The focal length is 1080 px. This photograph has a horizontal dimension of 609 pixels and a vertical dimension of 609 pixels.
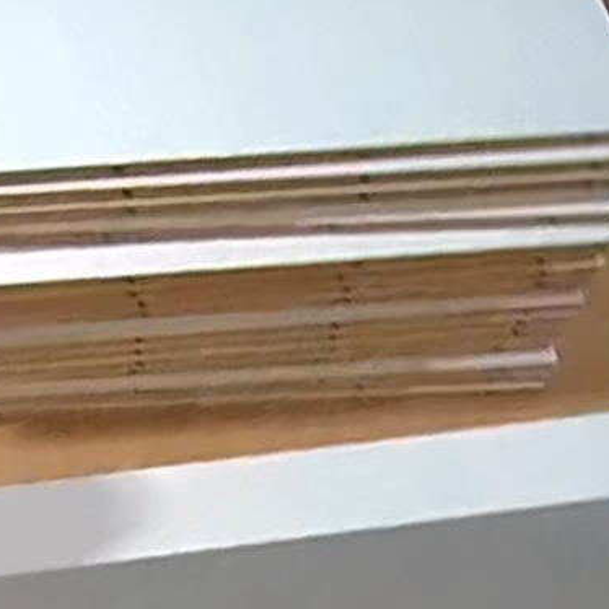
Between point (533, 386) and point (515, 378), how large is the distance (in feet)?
0.061

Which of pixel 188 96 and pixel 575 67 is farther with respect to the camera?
pixel 188 96

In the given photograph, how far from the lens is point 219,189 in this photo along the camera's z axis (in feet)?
1.910

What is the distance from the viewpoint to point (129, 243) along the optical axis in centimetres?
61.0

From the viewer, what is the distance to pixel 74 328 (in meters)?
0.690

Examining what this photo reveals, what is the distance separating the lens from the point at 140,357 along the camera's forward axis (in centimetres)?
71.6

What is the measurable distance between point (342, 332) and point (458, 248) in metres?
0.124

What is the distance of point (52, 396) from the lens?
2.440 feet

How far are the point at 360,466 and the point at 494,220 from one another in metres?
0.370

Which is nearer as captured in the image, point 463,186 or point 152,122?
point 463,186

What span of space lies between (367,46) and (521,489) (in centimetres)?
53.5

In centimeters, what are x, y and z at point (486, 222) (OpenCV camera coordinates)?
(10.4, -4.7, 61.9)

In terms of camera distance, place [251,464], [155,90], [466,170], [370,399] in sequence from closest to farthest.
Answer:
[251,464]
[466,170]
[370,399]
[155,90]

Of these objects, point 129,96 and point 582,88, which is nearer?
point 582,88

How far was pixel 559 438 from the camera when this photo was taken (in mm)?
280

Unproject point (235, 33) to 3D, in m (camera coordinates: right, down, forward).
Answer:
(-0.052, -0.204, 0.809)

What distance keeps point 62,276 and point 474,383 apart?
12.29 inches

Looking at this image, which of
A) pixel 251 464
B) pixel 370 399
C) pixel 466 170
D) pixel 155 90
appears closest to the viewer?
pixel 251 464

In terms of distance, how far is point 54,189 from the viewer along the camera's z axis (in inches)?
22.53

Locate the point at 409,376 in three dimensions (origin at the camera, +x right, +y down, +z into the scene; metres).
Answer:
(0.075, 0.052, 0.771)

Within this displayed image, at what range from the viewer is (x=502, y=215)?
2.029 feet

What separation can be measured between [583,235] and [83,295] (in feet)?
0.996

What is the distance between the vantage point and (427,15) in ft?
2.336
